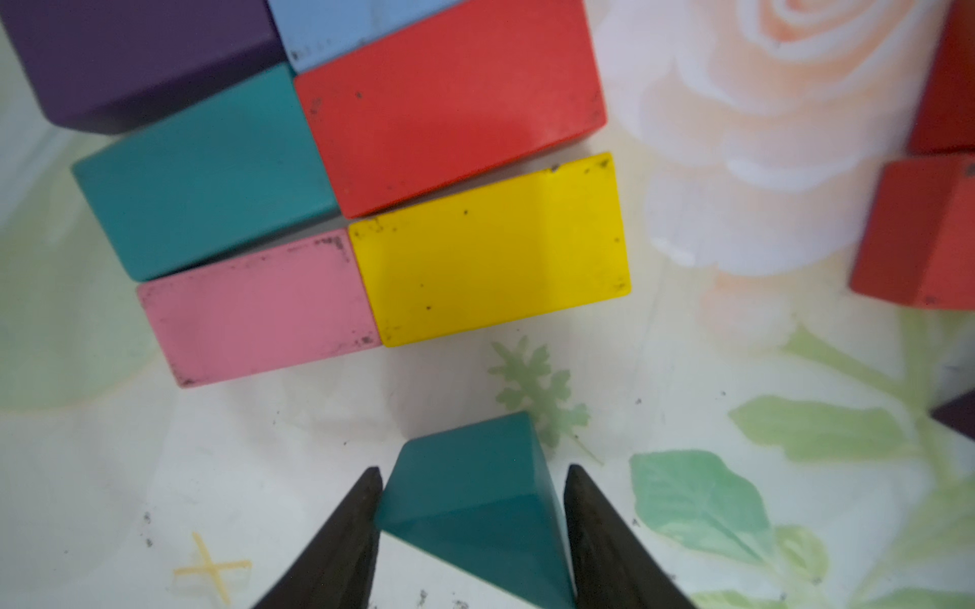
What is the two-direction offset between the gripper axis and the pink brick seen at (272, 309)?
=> 51 mm left / 46 mm up
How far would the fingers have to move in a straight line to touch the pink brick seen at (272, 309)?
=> 70 mm
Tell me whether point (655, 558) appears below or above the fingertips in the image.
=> below
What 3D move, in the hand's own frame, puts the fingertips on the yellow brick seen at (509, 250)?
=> 7 mm right / 62 mm up / 11 mm forward
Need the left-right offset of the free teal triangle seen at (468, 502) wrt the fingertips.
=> 2 mm left
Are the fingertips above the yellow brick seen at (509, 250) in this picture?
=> no
